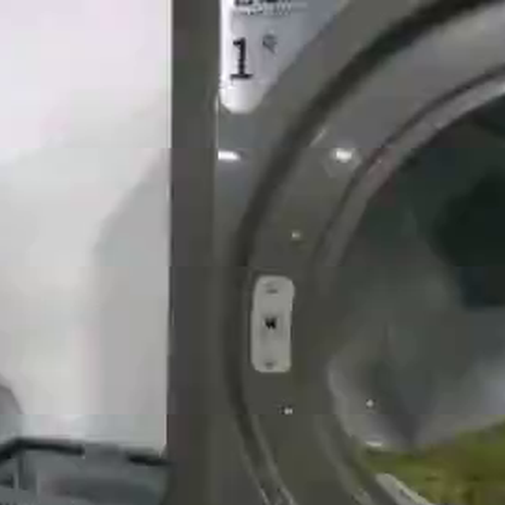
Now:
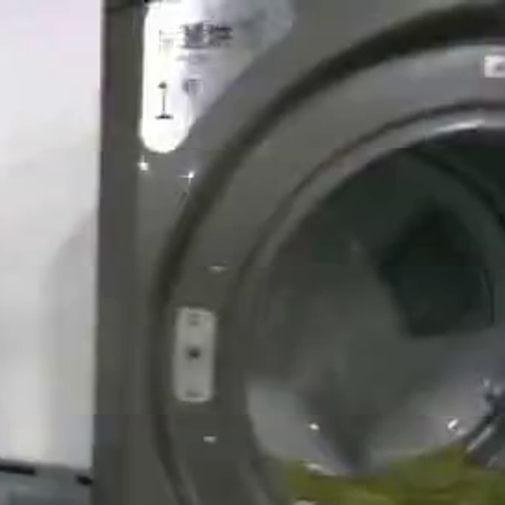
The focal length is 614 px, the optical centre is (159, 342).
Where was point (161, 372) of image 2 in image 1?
moved
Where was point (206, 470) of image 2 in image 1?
moved
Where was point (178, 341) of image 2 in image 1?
moved
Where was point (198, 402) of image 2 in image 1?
moved
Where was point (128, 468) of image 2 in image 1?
moved
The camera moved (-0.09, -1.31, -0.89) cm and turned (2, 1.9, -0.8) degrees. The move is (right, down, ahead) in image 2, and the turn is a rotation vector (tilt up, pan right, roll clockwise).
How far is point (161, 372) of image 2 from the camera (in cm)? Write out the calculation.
Same point in image 1: it moved, so can't triangulate
Depth ≈ 3.8 cm
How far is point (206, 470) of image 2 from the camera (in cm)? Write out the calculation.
Same point in image 1: it moved, so can't triangulate
Depth ≈ 3.9 cm
